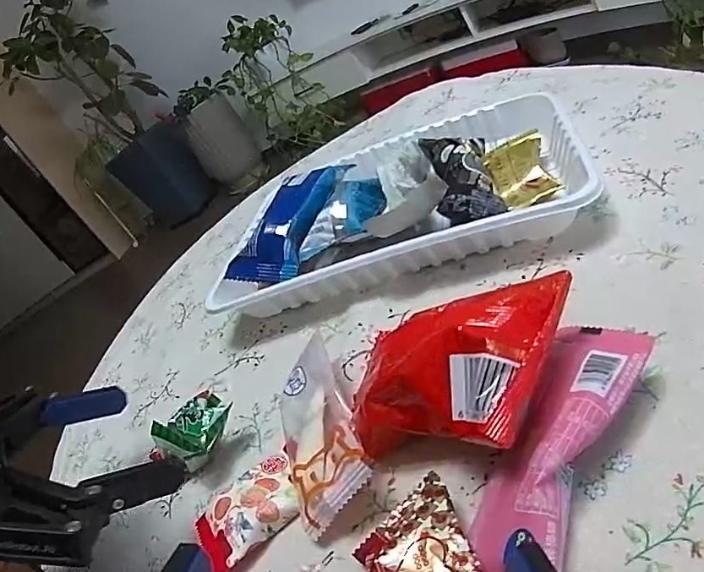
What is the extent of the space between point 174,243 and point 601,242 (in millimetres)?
2438

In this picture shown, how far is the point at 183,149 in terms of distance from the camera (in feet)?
8.01

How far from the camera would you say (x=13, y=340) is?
329.2cm

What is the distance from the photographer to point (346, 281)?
0.33 m

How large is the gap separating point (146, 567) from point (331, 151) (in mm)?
496

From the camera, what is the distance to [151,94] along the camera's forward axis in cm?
232.4

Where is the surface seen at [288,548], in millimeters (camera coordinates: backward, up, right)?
(-203, -113, -28)

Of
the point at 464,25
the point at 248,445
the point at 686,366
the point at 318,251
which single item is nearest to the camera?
the point at 686,366

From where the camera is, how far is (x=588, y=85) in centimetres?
44.1

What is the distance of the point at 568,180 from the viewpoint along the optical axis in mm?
311

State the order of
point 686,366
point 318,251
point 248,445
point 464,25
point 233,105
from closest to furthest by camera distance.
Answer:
point 686,366 → point 248,445 → point 318,251 → point 464,25 → point 233,105

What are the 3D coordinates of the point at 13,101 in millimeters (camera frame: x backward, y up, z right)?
(-2417, 1200, -1899)

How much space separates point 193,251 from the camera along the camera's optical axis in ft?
1.92

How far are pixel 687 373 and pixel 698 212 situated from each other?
0.12 metres

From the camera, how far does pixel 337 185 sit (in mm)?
386

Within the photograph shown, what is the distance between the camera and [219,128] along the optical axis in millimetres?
2283

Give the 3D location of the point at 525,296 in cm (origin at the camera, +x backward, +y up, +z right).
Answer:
(-18.4, -0.2, 6.3)

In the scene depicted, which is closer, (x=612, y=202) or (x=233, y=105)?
(x=612, y=202)

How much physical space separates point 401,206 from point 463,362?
13.7cm

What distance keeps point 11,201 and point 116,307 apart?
1.39 meters

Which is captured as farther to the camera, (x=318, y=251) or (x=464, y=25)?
(x=464, y=25)

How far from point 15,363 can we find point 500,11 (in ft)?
10.71

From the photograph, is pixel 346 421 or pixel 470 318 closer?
pixel 470 318
